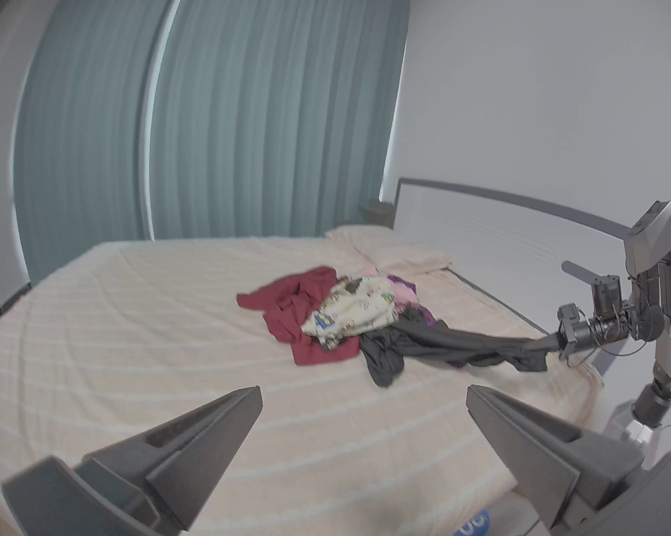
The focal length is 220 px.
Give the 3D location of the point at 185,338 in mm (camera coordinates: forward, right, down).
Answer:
(500, -382, 170)

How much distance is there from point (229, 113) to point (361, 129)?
973 mm

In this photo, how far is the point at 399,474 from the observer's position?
25.4 centimetres

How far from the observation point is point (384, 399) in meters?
0.394

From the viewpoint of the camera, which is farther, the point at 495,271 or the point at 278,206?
the point at 278,206

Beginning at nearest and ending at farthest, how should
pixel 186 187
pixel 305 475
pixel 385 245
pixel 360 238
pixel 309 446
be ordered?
1. pixel 305 475
2. pixel 309 446
3. pixel 385 245
4. pixel 360 238
5. pixel 186 187

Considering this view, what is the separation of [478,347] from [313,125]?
1701 millimetres

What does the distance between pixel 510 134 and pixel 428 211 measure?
1.971ft

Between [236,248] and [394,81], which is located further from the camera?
[394,81]

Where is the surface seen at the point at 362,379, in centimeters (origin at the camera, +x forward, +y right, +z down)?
(44.1, 5.4, 23.7)

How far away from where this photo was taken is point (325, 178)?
5.565ft

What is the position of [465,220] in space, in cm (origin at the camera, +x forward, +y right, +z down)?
(95.1, 61.3, -23.5)

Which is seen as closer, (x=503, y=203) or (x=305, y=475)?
(x=305, y=475)

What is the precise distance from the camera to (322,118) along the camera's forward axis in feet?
4.890

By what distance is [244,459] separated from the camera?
26.6 cm

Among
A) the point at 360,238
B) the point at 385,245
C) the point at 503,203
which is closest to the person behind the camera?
the point at 503,203

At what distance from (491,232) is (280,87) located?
161.6 cm

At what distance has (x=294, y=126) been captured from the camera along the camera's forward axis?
57.48 inches

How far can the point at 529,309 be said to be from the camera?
0.643m

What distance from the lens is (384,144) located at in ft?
5.531

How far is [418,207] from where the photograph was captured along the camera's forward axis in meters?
1.304

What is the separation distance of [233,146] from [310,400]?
64.44 inches

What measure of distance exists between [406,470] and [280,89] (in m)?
1.960
